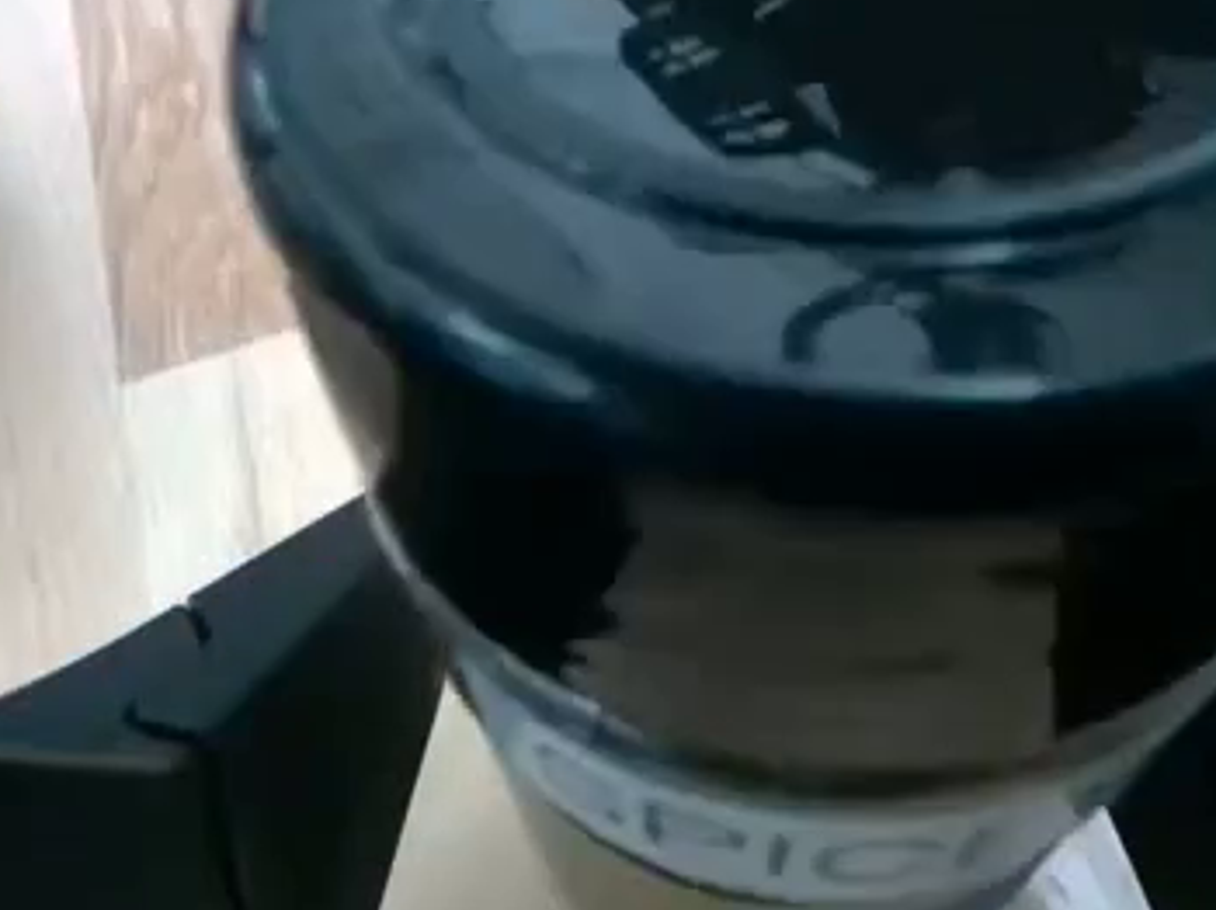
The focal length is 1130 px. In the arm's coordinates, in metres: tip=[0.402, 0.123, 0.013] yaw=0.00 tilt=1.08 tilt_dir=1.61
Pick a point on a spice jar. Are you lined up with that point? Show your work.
Spice jar: pixel (905, 321)
Spot straight below the gripper: (753, 514)
Gap right in the picture ≈ 0.004 m
Gap up in the picture ≈ -0.028 m (measured parallel to the ground, though from here the point appears above the landing spot)
Picture right, in the arm's axes = (cos(yaw), sin(yaw)) = (cos(0.00), sin(0.00)) = (1.000, 0.000)
Picture up, in the arm's axes = (-sin(yaw), cos(yaw)) = (0.000, 1.000)
Move = gap right × picture right + gap up × picture up = 0.004 × (1.000, 0.000) + (-0.028) × (0.000, 1.000) = (0.004, -0.028) m
New position = tip + move = (0.402, 0.123) + (0.004, -0.028) = (0.406, 0.095) m
Distance to move = √(0.004² + (-0.028)²) = 0.028 m
Lined up (within 0.02 m)? 0.028 ≥ 0.02, so no
